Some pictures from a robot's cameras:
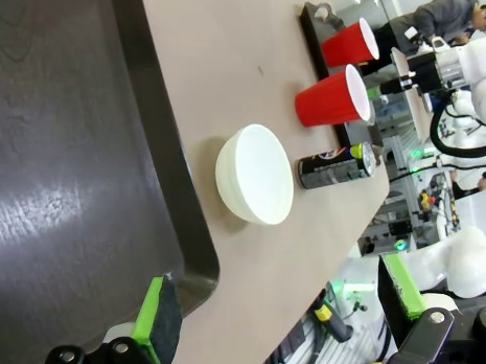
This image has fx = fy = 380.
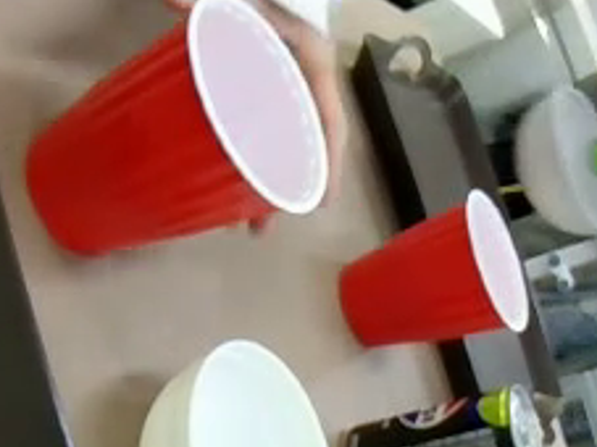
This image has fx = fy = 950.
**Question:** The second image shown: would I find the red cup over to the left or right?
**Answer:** left

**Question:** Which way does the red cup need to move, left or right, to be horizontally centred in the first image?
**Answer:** left

